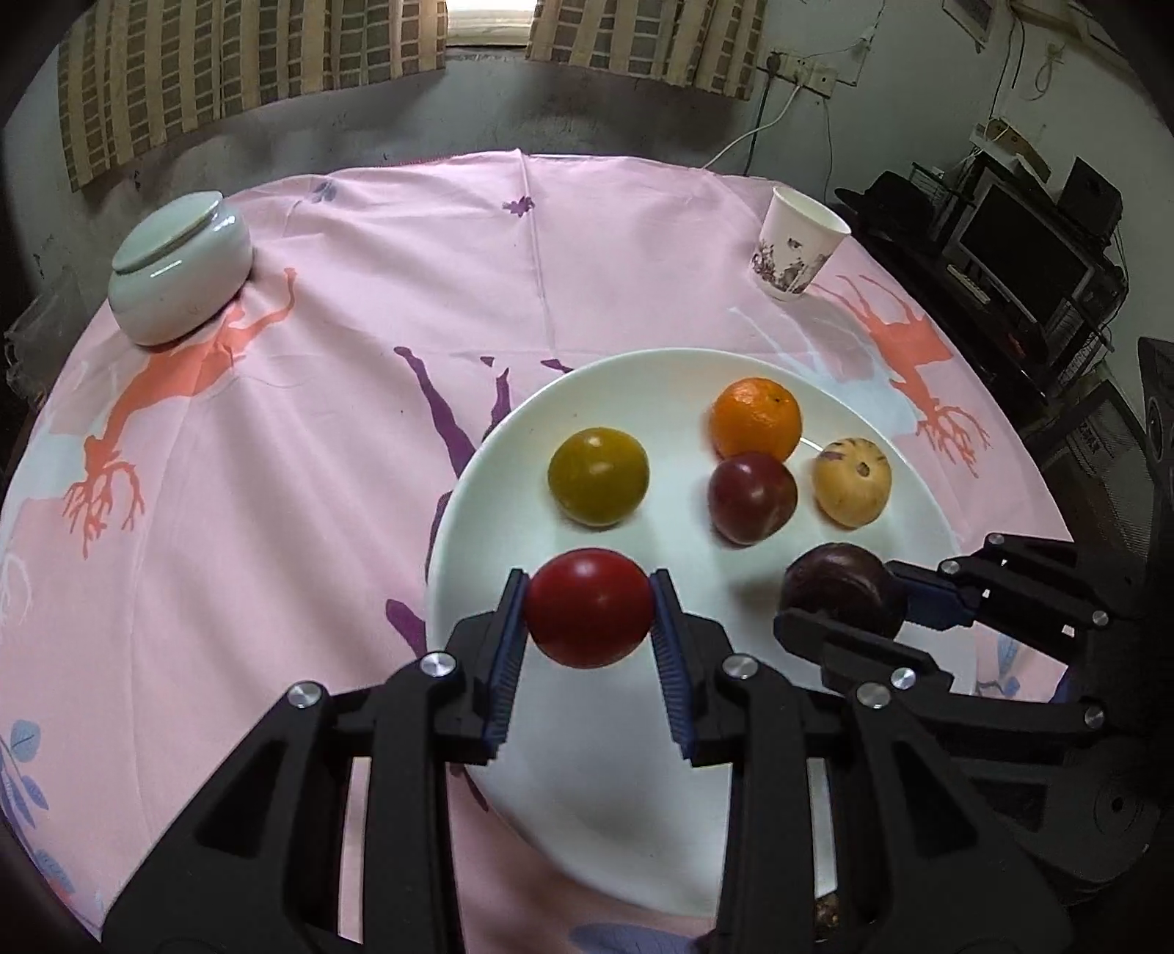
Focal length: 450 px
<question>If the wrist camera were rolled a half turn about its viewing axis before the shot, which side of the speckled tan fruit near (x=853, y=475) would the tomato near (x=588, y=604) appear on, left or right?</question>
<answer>right</answer>
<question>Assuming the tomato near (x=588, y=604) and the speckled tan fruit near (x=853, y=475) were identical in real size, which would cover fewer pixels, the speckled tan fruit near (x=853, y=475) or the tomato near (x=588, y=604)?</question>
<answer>the speckled tan fruit</answer>
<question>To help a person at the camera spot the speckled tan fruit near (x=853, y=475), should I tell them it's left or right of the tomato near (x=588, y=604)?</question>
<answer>right</answer>
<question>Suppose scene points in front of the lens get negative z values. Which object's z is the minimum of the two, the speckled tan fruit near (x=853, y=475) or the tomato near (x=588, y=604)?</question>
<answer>the speckled tan fruit</answer>
